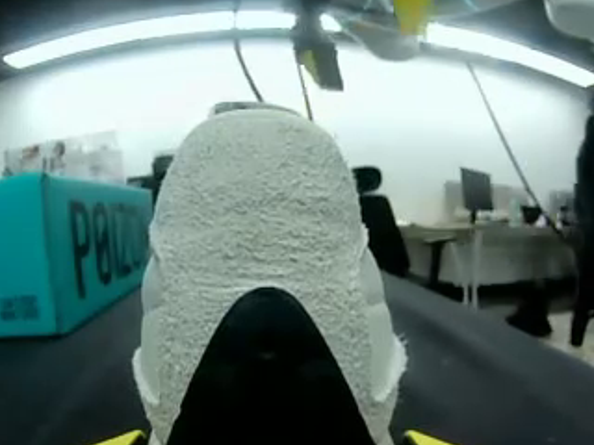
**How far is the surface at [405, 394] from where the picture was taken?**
It's roughly 19 cm from the lens.

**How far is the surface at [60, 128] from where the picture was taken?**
It's roughly 302 cm from the lens.

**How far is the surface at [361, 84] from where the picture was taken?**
It's roughly 336 cm from the lens.

